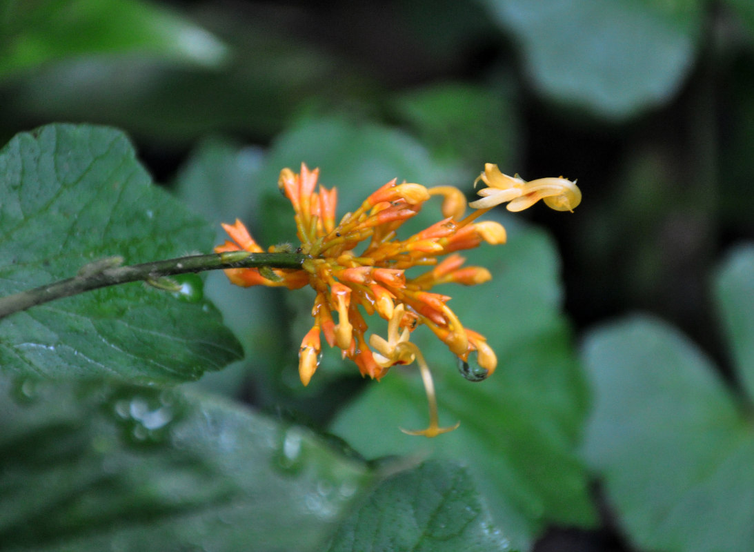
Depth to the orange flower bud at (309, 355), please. roughly 18.1 centimeters
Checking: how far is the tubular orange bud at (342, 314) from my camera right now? roughly 17.5 centimeters
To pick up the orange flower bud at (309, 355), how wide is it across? roughly 0.4 centimeters
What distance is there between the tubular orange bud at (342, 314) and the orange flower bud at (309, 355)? roughly 1.1 centimeters
